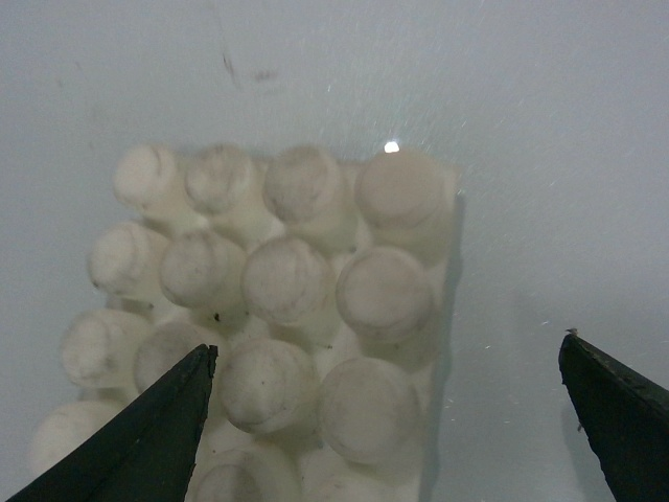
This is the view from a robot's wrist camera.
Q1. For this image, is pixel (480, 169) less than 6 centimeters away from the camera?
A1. no

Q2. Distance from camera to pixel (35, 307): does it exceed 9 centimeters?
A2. yes

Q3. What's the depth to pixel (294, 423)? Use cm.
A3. 11.5 centimeters

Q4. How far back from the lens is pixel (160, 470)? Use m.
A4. 0.076 meters

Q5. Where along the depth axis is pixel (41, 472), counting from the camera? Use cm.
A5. 12.6 centimeters

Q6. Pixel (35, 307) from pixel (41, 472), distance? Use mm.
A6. 89 millimeters

